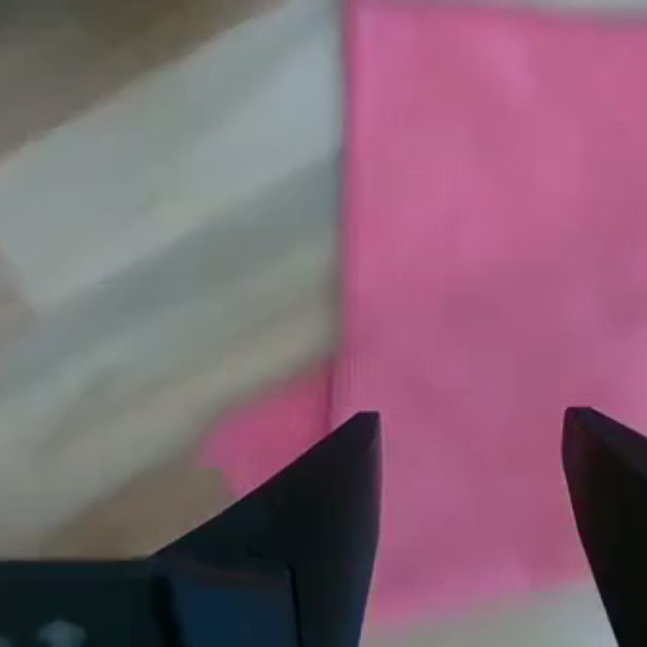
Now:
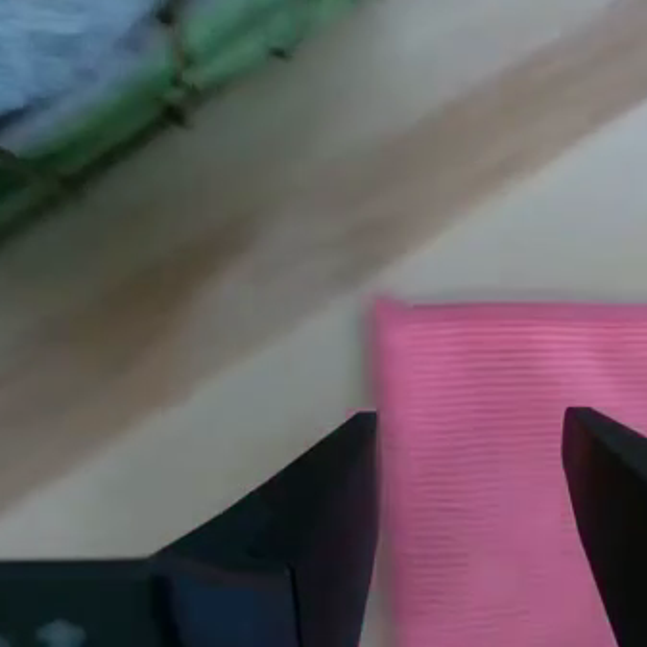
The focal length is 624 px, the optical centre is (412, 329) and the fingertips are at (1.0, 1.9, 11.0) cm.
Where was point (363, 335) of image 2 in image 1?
[340, 21]
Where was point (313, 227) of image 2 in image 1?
out of view
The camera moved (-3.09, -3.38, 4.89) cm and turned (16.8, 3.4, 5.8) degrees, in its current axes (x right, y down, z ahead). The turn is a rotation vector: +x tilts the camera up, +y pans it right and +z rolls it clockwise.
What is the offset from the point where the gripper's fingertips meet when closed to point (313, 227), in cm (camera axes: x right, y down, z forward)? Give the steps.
Match in image 1: out of view, so can't triangulate
Depth ≈ 15.1 cm
Right of the camera = (x − centre x) × depth ÷ focal length = (313 − 412) × 15.1 ÷ 624 = -2.4 cm
Down from the camera = (y − centre y) × depth ÷ focal length = (227 − 329) × 15.1 ÷ 624 = -2.5 cm
Offset = (right, down, depth) − fingertips = (-2.4, -2.5, 15.1) − (1.0, 1.9, 11.0) = (-3.4, -4.4, 4.1) cm
Between the fingers? no
